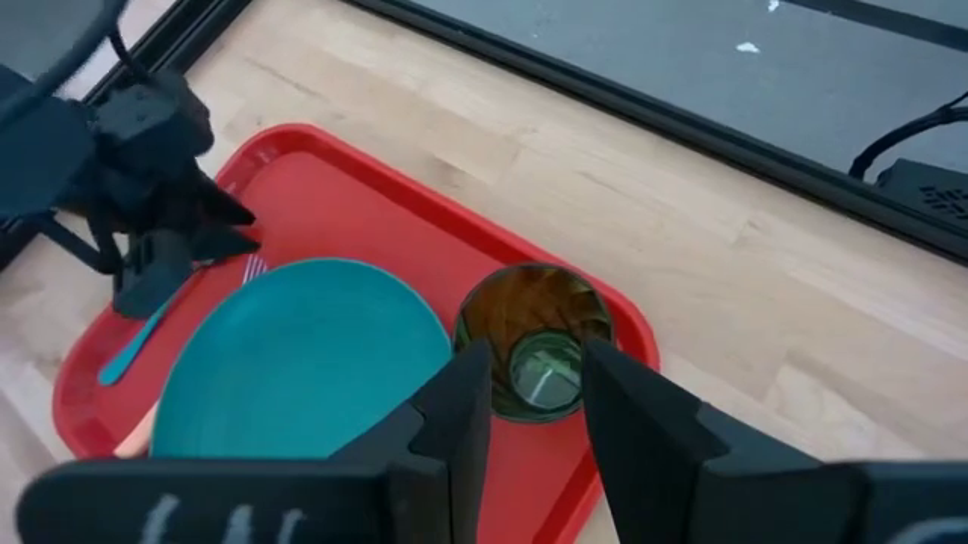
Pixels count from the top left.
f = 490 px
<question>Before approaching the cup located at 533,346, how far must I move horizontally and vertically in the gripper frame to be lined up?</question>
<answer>0.024 meters to the right / 0.122 meters down</answer>
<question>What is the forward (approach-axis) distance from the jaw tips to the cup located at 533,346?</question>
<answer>0.226 meters</answer>
